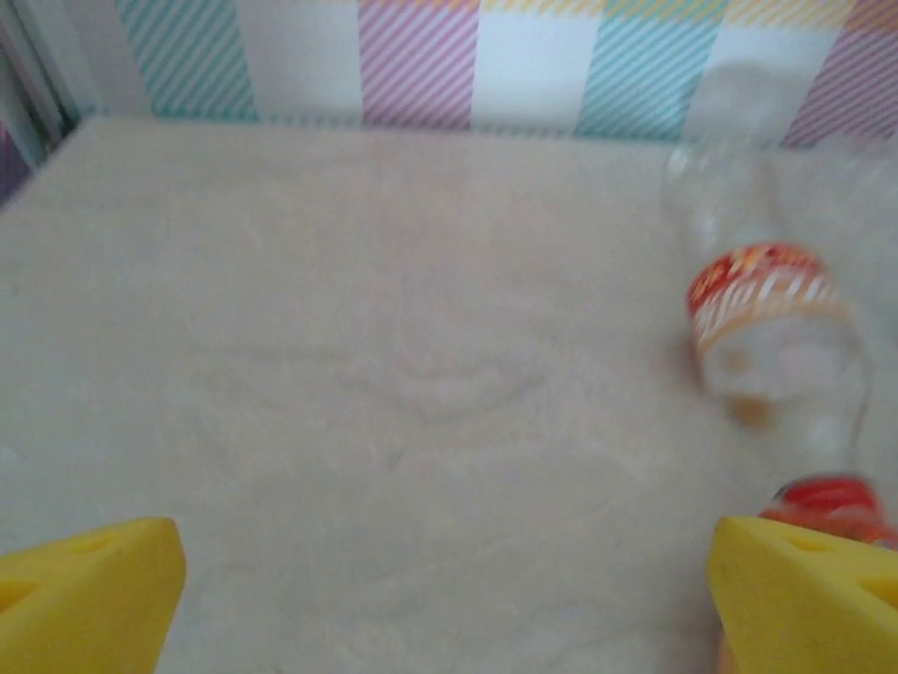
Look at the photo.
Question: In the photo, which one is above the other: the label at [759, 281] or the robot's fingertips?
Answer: In the photo, the label at [759, 281] is above the robot's fingertips.

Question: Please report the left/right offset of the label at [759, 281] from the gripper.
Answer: 14.0 cm right.

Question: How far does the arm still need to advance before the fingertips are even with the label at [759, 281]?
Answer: Something like 15.9 cm.

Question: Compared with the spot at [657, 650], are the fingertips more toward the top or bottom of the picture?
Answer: The fingertips are closer to the top edge than the spot at [657, 650].

